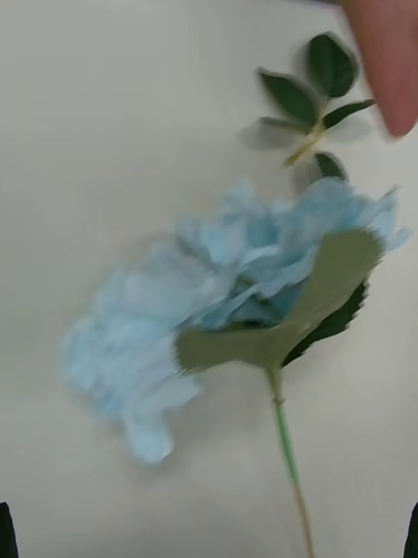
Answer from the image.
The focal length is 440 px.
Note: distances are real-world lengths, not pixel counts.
Straight-line distance, the point at [44, 548] to the point at [47, 297]: 12.3 centimetres.
The point at [276, 131] has a depth from the camera of 33.1 centimetres.
With the point at [28, 422] set to zero depth, the point at [338, 395] sits at 8.7 centimetres.
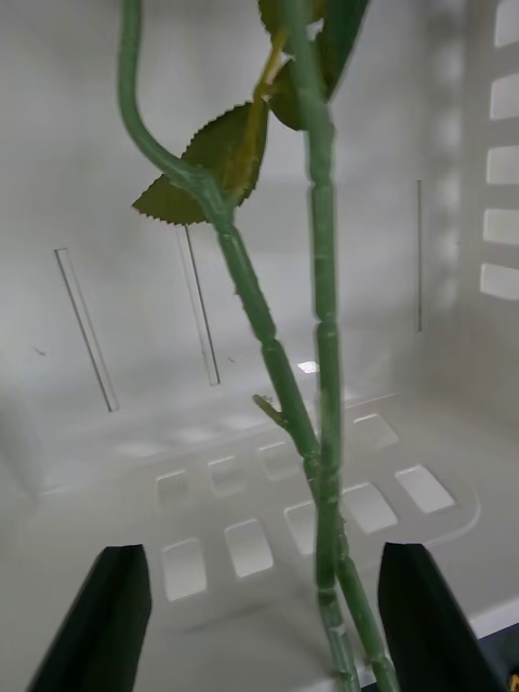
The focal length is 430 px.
Straight-line distance, the point at [165, 31] to the point at [375, 443]: 18.7 centimetres.
The point at [165, 31] has a depth from the camera of 14.6 centimetres.
With the point at [187, 12] set to zero depth, the point at [210, 448] sits at 5.9 centimetres.
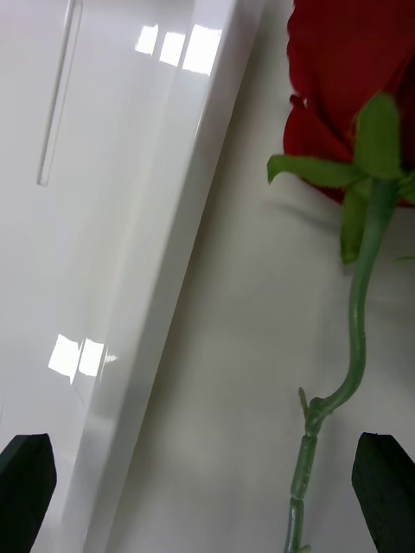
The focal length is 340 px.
Straight-line distance, the point at [146, 262] to the point at [391, 353]: 10.9 centimetres.
The point at [391, 353] has a depth from the camera of 14.3 centimetres.
With the point at [146, 262] set to zero depth, the point at [212, 352] sits at 3.1 centimetres.
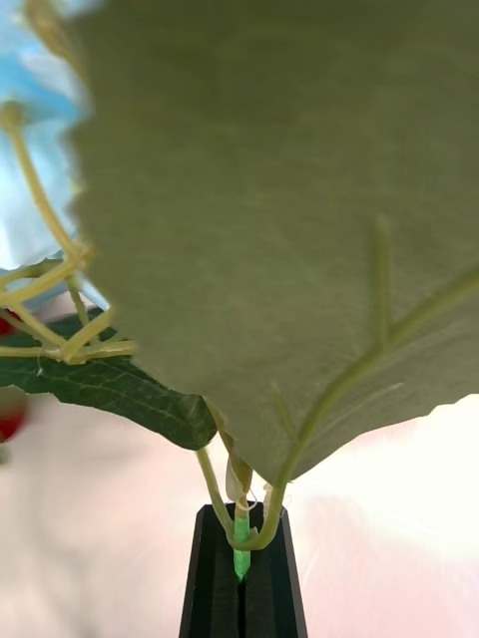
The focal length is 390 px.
Straight-line distance, the point at [351, 594] to the point at [153, 566]: 7.9 centimetres.
The point at [126, 603] has a depth from the camera of 16.0 centimetres.
